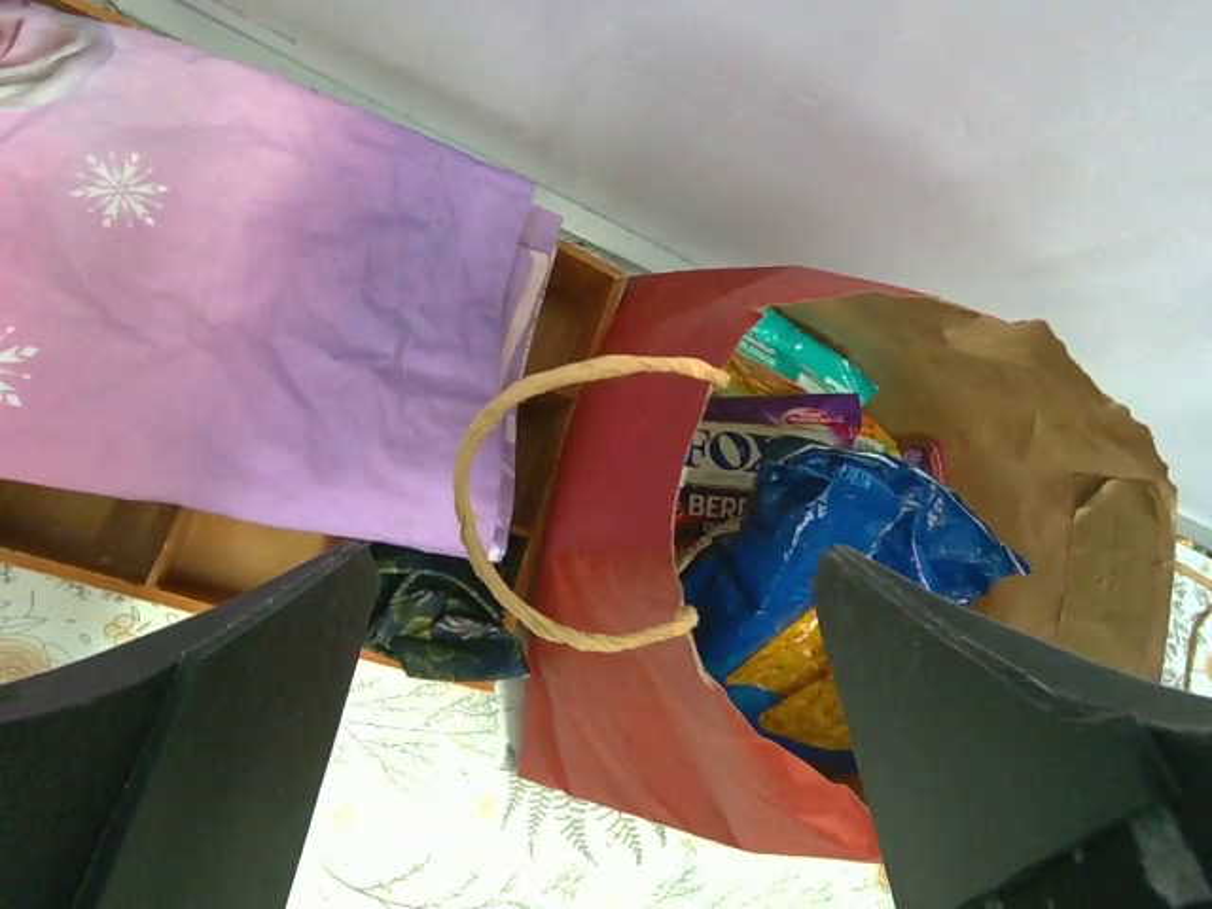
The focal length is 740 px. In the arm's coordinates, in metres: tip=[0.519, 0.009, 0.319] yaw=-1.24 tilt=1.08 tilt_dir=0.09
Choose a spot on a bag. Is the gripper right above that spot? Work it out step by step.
Bag: pixel (629, 730)
Spot straight below the gripper: (406, 568)
Gap right in the image ≈ 0.081 m
Gap up in the image ≈ -0.066 m
Image right, in the arm's axes = (cos(yaw), sin(yaw)) = (cos(-1.24), sin(-1.24)) = (0.325, -0.946)
Image up, in the arm's axes = (-sin(yaw), cos(yaw)) = (0.946, 0.325)
Move = gap right × image right + gap up × image up = 0.081 × (0.325, -0.946) + (-0.066) × (0.946, 0.325) = (-0.036, -0.098) m
New position = tip + move = (0.519, 0.009) + (-0.036, -0.098) = (0.483, -0.089) m
Length of the move = √((-0.036)² + (-0.098)²) = 0.104 m
Lined up (within 0.02 m)? 0.104 ≥ 0.02, so no
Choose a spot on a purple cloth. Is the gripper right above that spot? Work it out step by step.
Purple cloth: pixel (254, 275)
Spot straight below the gripper: (406, 568)
Gap right in the image ≈ -0.075 m
Gap up in the image ≈ 0.130 m
Image right, in the arm's axes = (cos(yaw), sin(yaw)) = (cos(-1.24), sin(-1.24)) = (0.325, -0.946)
Image up, in the arm's axes = (-sin(yaw), cos(yaw)) = (0.946, 0.325)
Move = gap right × image right + gap up × image up = -0.075 × (0.325, -0.946) + 0.130 × (0.946, 0.325) = (0.099, 0.113) m
New position = tip + move = (0.519, 0.009) + (0.099, 0.113) = (0.618, 0.122) m
Length of the move = √(0.099² + 0.113²) = 0.150 m
Lined up (within 0.02 m)? 0.150 ≥ 0.02, so no
